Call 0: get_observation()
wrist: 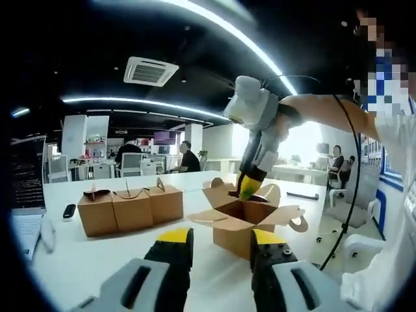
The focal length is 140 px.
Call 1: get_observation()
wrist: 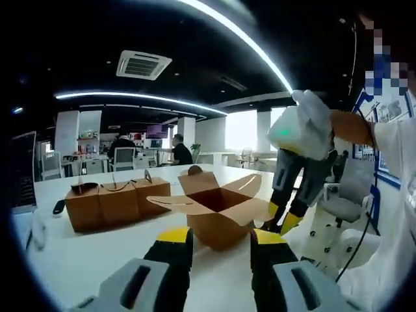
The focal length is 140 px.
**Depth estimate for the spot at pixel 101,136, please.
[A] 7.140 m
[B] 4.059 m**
B

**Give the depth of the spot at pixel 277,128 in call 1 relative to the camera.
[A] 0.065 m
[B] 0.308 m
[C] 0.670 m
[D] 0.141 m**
D

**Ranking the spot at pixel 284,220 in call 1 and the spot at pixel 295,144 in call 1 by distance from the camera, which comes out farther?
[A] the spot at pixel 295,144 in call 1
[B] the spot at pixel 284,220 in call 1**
B

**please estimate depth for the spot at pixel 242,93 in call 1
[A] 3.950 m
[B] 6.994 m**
A

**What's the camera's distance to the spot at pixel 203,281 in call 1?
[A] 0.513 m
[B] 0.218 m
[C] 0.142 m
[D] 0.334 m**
C

